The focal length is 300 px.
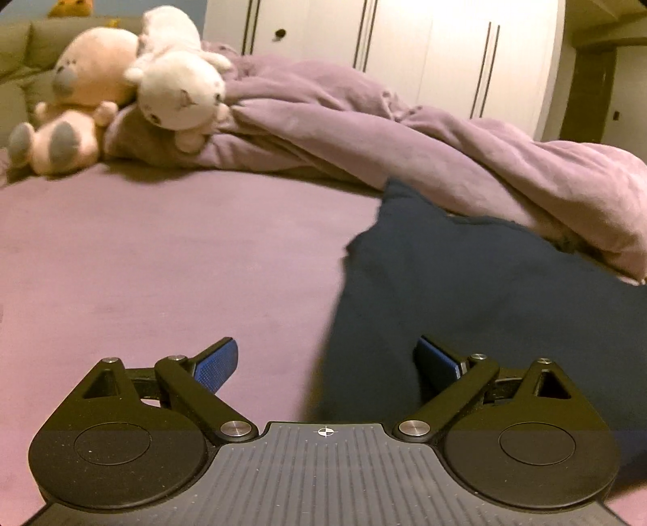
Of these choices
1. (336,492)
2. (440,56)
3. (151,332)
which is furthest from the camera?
(440,56)

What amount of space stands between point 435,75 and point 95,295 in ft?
6.59

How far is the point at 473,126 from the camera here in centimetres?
47.3

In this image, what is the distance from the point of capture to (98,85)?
457 millimetres

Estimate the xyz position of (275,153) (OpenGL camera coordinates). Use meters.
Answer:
(-0.086, 0.201, -0.506)

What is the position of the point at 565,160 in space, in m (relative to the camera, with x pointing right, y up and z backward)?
(0.466, 0.205, -0.421)

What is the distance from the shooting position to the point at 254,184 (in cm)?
48.0

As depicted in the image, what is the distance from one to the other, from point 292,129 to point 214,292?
33.5cm

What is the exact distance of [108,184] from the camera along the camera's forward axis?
437 millimetres

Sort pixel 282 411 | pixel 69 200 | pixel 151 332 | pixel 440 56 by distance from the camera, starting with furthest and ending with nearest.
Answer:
pixel 440 56
pixel 69 200
pixel 151 332
pixel 282 411

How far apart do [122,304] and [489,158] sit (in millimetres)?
563

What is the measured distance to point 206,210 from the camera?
38.7 cm

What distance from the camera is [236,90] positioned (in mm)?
532

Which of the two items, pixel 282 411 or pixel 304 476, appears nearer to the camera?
pixel 304 476

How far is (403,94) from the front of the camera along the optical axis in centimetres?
165.6

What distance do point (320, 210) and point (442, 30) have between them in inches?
71.43

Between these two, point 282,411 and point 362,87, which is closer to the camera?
point 282,411

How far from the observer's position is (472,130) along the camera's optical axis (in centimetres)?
46.5

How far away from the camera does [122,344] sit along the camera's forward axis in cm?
19.0

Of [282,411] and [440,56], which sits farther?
[440,56]

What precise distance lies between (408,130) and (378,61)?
1525mm

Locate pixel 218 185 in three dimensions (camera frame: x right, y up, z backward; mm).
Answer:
(-174, 135, -466)

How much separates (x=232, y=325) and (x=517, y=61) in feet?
7.09
